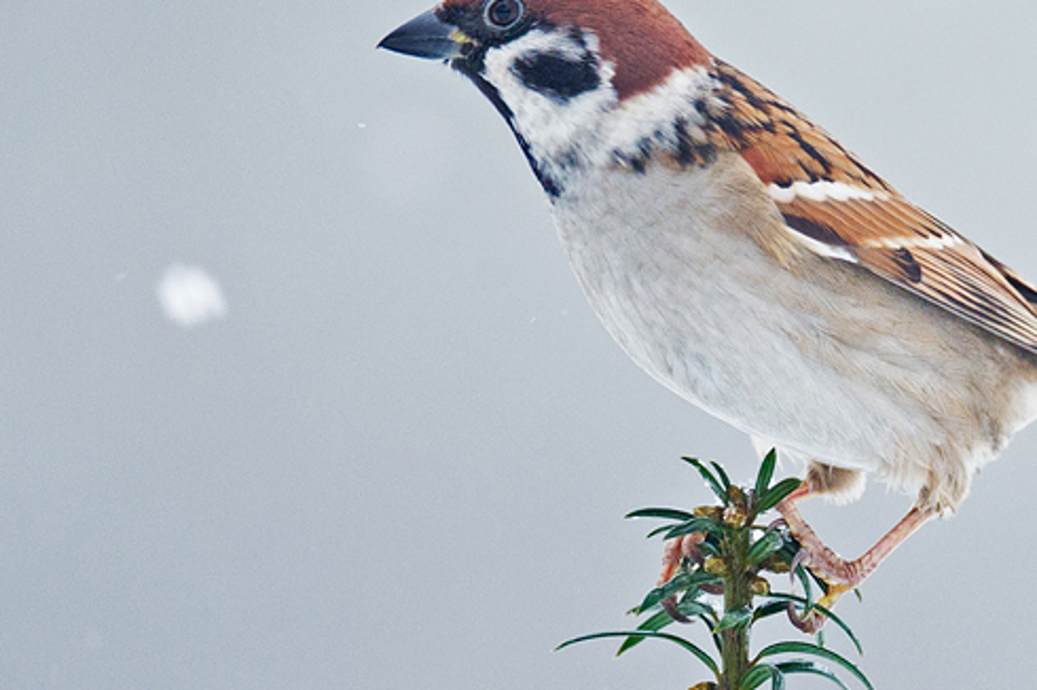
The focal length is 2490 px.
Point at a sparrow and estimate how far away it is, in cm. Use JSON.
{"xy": [773, 248], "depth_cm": 32.5}
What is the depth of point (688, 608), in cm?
25.0
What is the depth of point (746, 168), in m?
0.328
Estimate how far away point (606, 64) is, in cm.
32.1
